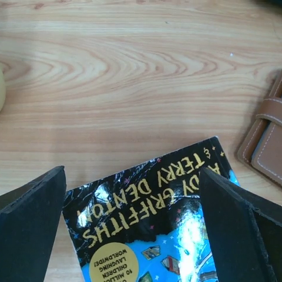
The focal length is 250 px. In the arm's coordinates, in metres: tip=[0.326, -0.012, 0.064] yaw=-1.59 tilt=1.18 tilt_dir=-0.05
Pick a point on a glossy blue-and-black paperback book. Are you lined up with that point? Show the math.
Glossy blue-and-black paperback book: at (144, 225)
Where the gripper would land if it went straight down: (128, 181)
Offset right in the image ≈ 0.012 m
Offset up in the image ≈ -0.031 m
Image right, in the arm's axes = (cos(yaw), sin(yaw)) = (cos(-1.59), sin(-1.59)) = (-0.019, -1.000)
Image up, in the arm's axes = (-sin(yaw), cos(yaw)) = (1.000, -0.019)
Move = offset right × image right + offset up × image up = 0.012 × (-0.019, -1.000) + (-0.031) × (1.000, -0.019) = (-0.031, -0.011) m
Target = tip + move = (0.326, -0.012) + (-0.031, -0.011) = (0.295, -0.023) m
Length of the move = √((-0.031)² + (-0.011)²) = 0.033 m
Lined up (within 0.02 m)? 0.033 ≥ 0.02, so no
